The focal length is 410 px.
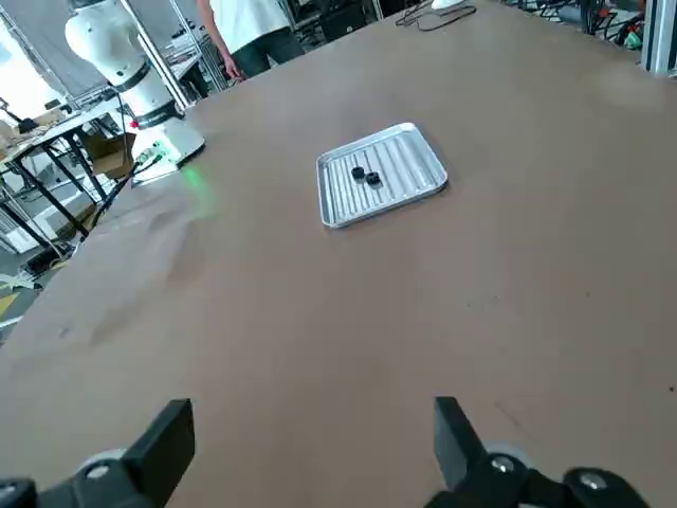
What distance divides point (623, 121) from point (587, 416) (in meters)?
0.447

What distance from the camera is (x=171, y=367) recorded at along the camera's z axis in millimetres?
520

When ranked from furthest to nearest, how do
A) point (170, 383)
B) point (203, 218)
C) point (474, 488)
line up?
1. point (203, 218)
2. point (170, 383)
3. point (474, 488)

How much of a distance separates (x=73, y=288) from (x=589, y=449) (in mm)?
872

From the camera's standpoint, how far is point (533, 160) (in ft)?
1.865

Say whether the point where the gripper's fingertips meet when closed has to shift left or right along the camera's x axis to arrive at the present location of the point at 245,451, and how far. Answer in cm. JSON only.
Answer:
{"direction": "left", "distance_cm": 8.2}

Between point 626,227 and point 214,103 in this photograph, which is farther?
point 214,103

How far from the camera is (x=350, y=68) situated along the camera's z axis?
4.093 ft

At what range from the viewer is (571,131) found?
586 millimetres

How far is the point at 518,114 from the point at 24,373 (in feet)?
2.934

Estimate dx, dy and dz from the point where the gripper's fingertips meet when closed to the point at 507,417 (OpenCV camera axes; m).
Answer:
(0.143, 0.076, 0.173)

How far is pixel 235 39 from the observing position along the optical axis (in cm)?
219.9

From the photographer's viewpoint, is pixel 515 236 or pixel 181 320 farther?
pixel 181 320

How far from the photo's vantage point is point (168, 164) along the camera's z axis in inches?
43.89

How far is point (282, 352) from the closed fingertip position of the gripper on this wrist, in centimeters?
32.5

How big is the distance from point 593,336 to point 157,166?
3.603ft

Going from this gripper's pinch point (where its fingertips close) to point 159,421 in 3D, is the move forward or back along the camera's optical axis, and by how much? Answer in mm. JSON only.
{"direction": "back", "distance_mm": 33}

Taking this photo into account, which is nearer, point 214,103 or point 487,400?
point 487,400

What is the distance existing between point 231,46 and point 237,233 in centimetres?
192.7

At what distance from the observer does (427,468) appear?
1.055ft

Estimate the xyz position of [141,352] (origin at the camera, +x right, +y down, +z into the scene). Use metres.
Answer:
(-0.276, 0.135, 0.567)

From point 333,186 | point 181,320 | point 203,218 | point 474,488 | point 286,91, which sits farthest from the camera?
point 286,91

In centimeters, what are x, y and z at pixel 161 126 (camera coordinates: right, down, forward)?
(-47.5, -34.4, 108.3)

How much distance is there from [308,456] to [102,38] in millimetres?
992

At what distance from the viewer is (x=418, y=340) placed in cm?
41.5

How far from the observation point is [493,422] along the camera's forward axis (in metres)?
0.329

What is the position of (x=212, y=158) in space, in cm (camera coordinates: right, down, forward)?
(-34.1, -26.0, 109.0)
